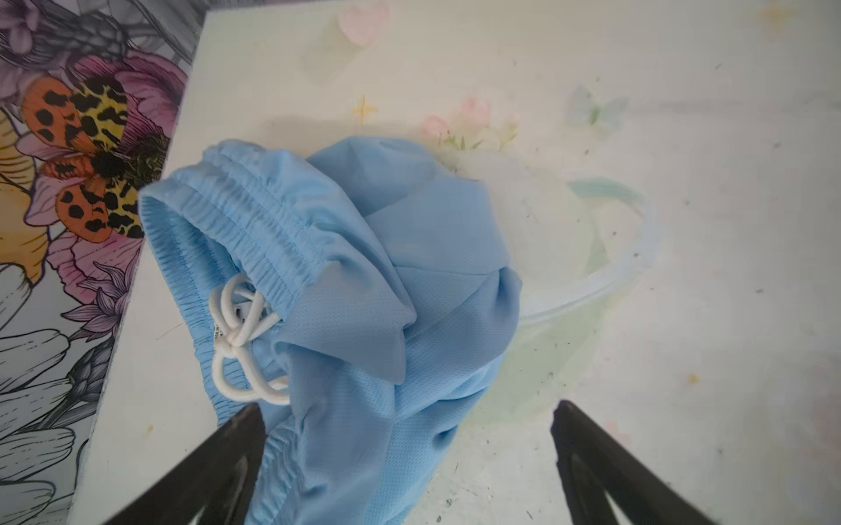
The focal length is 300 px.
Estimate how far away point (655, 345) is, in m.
0.195
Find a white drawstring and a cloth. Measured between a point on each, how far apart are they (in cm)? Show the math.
White drawstring: at (241, 332), depth ~ 17.4 cm
Cloth: at (366, 243), depth ~ 16.5 cm
Gap in the image plane ~ 9.0 cm
Depth gap = 17.4 - 16.5 = 0.9 cm
Straight-line distance = sqrt(gap in the image plane**2 + depth gap**2) = sqrt(9.0**2 + 0.9**2) = 9.0 cm
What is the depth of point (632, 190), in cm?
21.8
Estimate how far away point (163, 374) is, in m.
0.249
